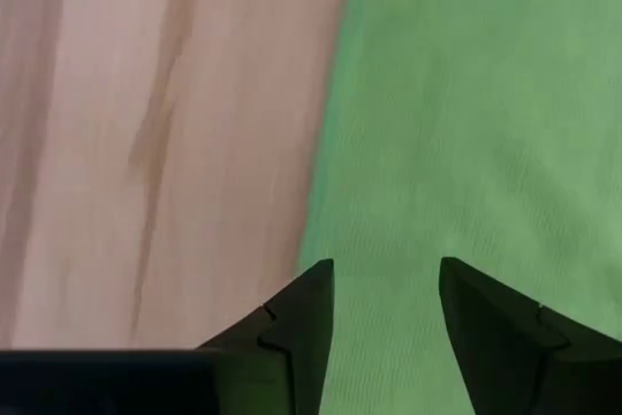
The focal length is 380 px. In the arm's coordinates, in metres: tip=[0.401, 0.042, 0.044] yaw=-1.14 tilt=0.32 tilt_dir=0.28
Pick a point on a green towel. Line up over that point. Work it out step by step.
Green towel: pixel (516, 157)
Spot straight below the gripper: (369, 247)
Error right in the image ≈ 0.064 m
Error up in the image ≈ 0.039 m
Image right, in the arm's axes = (cos(yaw), sin(yaw)) = (cos(-1.14), sin(-1.14)) = (0.418, -0.909)
Image up, in the arm's axes = (-sin(yaw), cos(yaw)) = (0.909, 0.418)
Move = error right × image right + error up × image up = 0.064 × (0.418, -0.909) + 0.039 × (0.909, 0.418) = (0.062, -0.042) m
New position = tip + move = (0.401, 0.042) + (0.062, -0.042) = (0.463, 0.000) m
Distance to move = √(0.062² + (-0.042)²) = 0.075 m
Lined up before the move (within 0.02 m)? 0.075 ≥ 0.02, so no
